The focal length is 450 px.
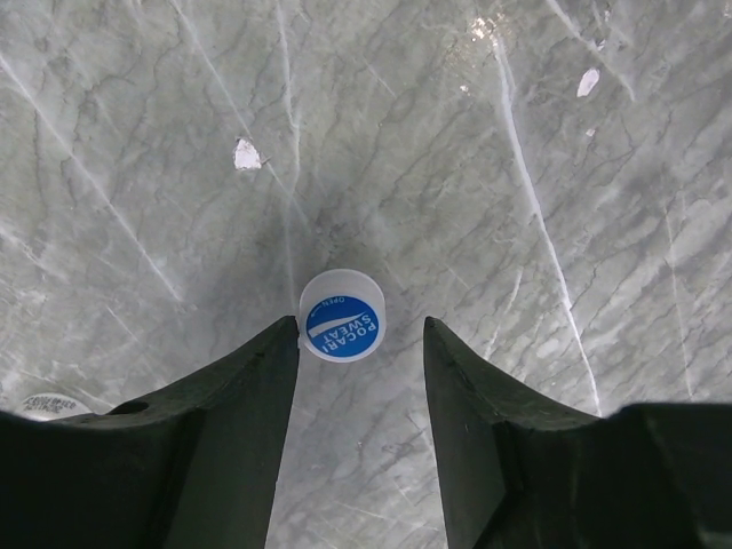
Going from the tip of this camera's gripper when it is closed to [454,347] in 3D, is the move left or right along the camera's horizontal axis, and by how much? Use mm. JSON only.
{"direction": "right", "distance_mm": 25}

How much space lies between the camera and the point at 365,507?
0.215 metres

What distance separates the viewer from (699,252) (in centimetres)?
16.5

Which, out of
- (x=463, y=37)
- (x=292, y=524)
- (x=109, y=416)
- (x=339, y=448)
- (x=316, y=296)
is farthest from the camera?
(x=292, y=524)

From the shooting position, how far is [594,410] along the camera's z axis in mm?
196

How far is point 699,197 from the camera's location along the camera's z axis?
155 mm

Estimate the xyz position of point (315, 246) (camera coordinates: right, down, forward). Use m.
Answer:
(-0.020, -0.009, 0.154)

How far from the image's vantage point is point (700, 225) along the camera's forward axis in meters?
0.160

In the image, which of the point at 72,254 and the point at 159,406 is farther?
the point at 72,254

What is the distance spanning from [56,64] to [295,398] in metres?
0.136

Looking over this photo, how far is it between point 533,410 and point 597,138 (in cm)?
10.6

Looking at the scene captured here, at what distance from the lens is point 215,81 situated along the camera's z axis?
129mm

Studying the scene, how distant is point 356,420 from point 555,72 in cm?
14.8

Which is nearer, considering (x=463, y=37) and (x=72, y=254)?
(x=463, y=37)

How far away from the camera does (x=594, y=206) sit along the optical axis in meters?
0.154

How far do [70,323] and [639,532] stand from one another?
0.182 metres

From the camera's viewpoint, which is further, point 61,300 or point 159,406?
point 61,300

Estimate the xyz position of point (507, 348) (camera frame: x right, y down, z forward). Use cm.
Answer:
(5.3, 3.0, 17.8)

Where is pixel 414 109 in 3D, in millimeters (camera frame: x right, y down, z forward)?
(12, -49, 136)

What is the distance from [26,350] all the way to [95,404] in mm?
32

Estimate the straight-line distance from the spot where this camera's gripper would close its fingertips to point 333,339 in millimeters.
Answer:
9

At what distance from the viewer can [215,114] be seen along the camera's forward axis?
0.133 m

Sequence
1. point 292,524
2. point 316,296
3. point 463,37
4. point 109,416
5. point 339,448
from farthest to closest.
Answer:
point 292,524 → point 339,448 → point 316,296 → point 463,37 → point 109,416

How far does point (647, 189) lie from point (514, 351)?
0.249 feet

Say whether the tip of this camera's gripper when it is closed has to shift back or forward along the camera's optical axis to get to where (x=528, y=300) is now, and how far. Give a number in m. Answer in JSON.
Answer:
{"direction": "forward", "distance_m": 0.020}

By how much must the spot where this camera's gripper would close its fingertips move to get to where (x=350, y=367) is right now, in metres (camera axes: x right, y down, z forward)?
(-0.004, 0.019, 0.028)

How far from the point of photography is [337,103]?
134mm
